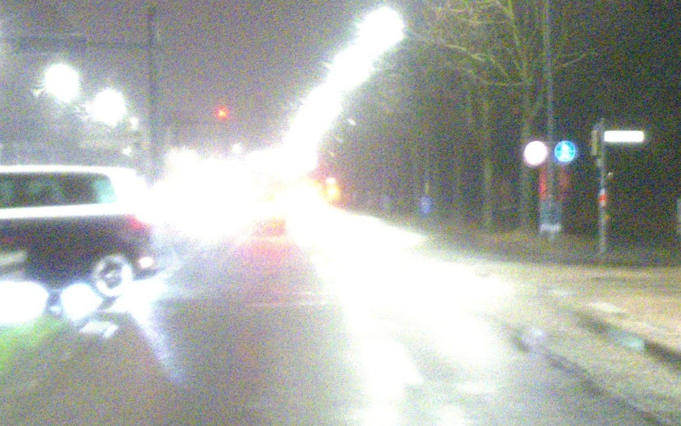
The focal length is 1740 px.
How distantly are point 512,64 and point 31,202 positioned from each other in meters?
35.7

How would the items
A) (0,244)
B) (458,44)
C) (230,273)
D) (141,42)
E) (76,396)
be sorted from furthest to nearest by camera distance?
1. (458,44)
2. (141,42)
3. (230,273)
4. (0,244)
5. (76,396)

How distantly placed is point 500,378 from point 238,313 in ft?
24.6

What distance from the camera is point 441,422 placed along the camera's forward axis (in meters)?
12.0

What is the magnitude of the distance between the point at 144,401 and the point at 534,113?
4068 centimetres

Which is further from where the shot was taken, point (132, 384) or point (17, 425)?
point (132, 384)

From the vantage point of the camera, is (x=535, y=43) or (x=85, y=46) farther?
(x=535, y=43)

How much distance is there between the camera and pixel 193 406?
12.8 metres

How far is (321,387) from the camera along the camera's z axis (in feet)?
46.4

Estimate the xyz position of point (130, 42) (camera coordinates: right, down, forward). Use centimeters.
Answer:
(-544, -441, 4518)

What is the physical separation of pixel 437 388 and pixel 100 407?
9.77 feet

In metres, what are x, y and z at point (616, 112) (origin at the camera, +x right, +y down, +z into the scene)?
(7.25, -2.63, 46.17)

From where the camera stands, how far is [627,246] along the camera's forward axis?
4611 centimetres

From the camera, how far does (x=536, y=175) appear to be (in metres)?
53.1

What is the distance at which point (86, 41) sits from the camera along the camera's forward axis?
45419mm

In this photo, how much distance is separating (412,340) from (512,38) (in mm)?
43864

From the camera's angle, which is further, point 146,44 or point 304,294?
point 146,44

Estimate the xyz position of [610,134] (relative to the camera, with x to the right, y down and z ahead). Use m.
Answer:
(7.12, -2.05, 46.19)

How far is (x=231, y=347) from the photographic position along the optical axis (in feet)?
57.4

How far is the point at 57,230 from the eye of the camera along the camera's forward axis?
23.5m

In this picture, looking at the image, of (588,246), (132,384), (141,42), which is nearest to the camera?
(132,384)

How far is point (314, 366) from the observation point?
1545 cm

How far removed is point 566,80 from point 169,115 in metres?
13.7
